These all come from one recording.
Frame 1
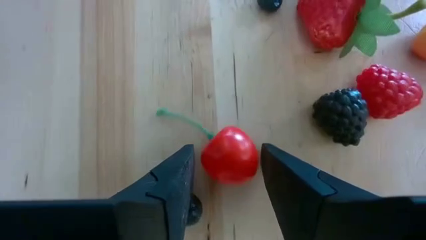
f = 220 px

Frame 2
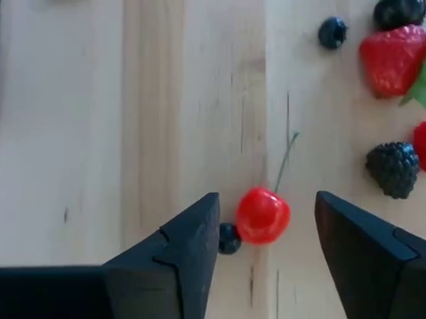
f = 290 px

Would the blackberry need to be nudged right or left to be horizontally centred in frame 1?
left

